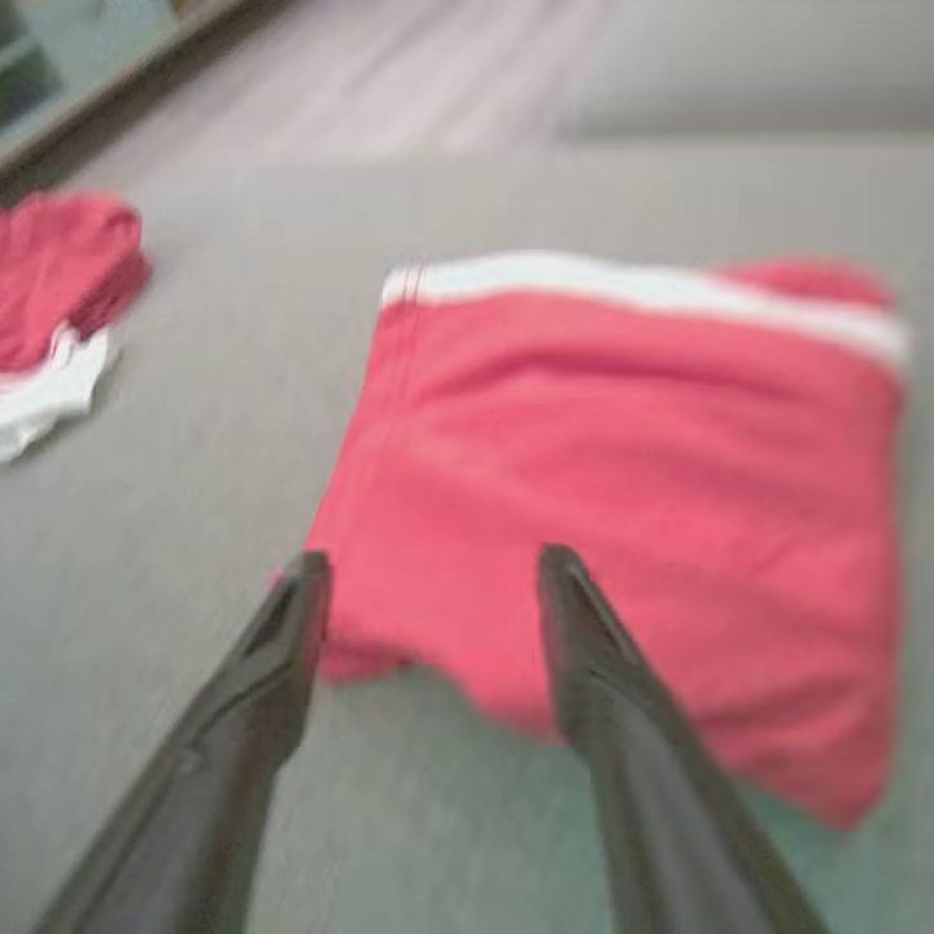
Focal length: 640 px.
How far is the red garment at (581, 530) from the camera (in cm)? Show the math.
Actual size ≈ 15.9 cm
Endpoints: (318, 515), (897, 549)
Size in pixels = √((897 - 318)² + (549 - 515)²) = 580 px
Distance = focal length · actual size / size in pixels = 640 · 15.9 / 580 = 17.5 cm
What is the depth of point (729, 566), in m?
0.14
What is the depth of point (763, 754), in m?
0.13
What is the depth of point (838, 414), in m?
0.15
